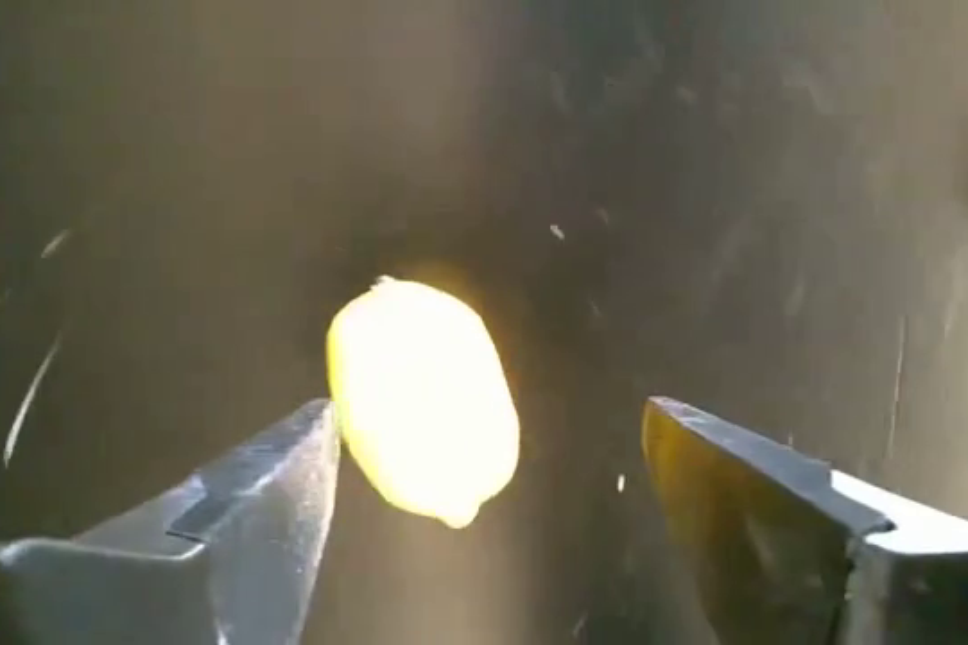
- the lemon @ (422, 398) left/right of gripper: left
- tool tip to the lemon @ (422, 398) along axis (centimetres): 3.4
